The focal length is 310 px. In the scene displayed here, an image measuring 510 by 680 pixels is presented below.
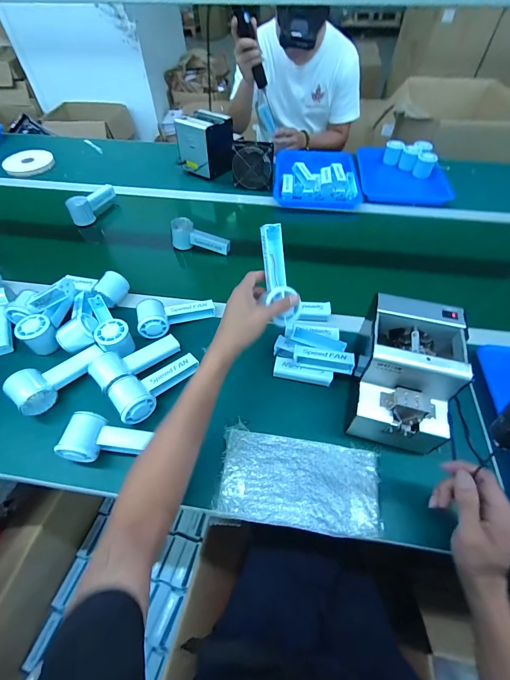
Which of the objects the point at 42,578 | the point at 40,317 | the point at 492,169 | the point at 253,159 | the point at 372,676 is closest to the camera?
the point at 372,676

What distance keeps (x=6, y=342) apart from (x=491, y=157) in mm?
1735

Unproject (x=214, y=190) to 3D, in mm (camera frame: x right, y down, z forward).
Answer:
(-128, -468, 961)

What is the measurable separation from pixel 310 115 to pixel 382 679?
1537mm

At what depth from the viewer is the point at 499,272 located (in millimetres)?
1005

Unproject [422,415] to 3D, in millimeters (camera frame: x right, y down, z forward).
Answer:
(225, 102, 413)

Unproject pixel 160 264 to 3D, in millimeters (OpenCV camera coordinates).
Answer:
(-338, -269, 1100)

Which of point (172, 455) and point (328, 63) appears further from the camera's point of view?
point (328, 63)

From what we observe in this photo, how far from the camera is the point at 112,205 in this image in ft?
3.072

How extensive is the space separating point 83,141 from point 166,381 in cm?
115.6

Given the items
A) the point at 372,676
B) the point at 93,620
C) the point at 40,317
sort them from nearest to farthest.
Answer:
1. the point at 93,620
2. the point at 372,676
3. the point at 40,317

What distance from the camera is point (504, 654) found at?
12.37 inches

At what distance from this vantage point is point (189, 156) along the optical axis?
38.01 inches

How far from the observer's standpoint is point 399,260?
0.845 metres

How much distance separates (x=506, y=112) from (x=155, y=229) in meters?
1.430

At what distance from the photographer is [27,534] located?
0.699m

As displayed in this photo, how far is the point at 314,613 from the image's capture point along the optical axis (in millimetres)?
479

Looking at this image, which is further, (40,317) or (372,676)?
(40,317)

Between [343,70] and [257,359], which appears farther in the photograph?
[343,70]

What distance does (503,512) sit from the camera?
0.336 metres

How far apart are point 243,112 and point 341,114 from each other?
0.388 meters

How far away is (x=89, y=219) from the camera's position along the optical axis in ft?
2.829

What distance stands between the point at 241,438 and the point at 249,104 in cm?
115.4
